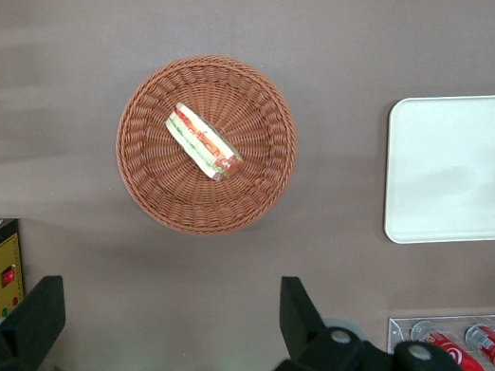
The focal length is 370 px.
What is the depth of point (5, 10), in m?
0.582
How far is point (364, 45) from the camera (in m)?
0.599
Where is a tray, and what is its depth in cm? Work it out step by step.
Location: (445, 147)
Endpoints: (443, 98), (443, 241)
Size in the image = 241 − 98 = 143 px
Physical size ≈ 25.3 cm
Depth = focal length × physical size ÷ size in the image = 370 × 25.3 ÷ 143 = 65.5 cm
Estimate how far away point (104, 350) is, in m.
0.680
